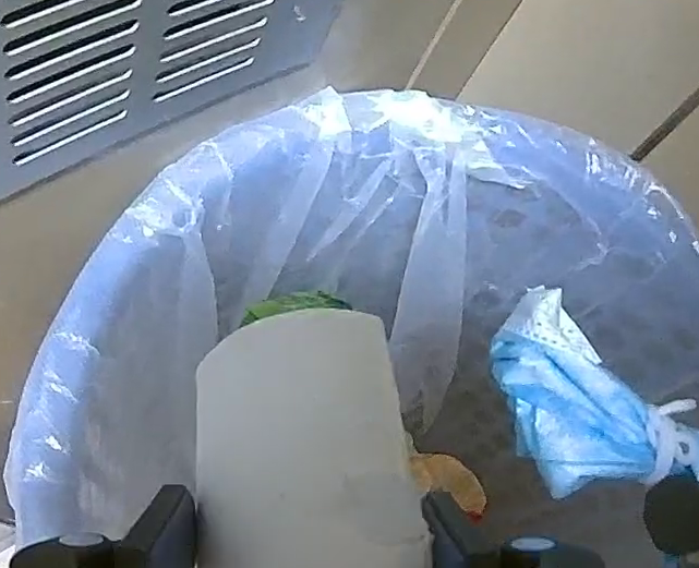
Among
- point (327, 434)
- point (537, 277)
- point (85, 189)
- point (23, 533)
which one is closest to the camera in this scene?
point (327, 434)

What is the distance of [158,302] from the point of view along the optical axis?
229mm

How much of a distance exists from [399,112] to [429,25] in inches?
1.25

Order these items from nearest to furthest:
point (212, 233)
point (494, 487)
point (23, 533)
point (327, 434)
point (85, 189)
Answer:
1. point (327, 434)
2. point (23, 533)
3. point (85, 189)
4. point (212, 233)
5. point (494, 487)

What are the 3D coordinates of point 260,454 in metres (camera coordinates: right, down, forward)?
(-0.016, 0.030, 0.142)

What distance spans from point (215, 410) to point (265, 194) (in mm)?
106

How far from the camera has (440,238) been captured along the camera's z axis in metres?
0.28

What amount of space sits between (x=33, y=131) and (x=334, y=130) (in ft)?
0.33

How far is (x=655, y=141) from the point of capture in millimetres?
270

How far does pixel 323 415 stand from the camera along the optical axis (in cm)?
14.7

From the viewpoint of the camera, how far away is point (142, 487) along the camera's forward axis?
251mm

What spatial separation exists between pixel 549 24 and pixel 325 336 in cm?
17.7

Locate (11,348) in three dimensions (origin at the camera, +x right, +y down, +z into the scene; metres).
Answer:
(-0.111, 0.021, 0.252)

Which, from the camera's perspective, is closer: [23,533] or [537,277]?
[23,533]

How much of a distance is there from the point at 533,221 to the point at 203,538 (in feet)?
0.60

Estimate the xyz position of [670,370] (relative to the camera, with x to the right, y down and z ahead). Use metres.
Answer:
(0.118, 0.031, 0.283)

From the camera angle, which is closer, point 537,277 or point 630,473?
point 630,473

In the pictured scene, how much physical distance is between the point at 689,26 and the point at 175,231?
0.567 feet

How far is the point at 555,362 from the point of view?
0.19 metres

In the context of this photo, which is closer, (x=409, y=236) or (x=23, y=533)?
(x=23, y=533)

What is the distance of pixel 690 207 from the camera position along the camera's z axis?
0.27 metres

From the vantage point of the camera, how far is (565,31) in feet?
0.91

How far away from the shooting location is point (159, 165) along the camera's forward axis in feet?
0.72
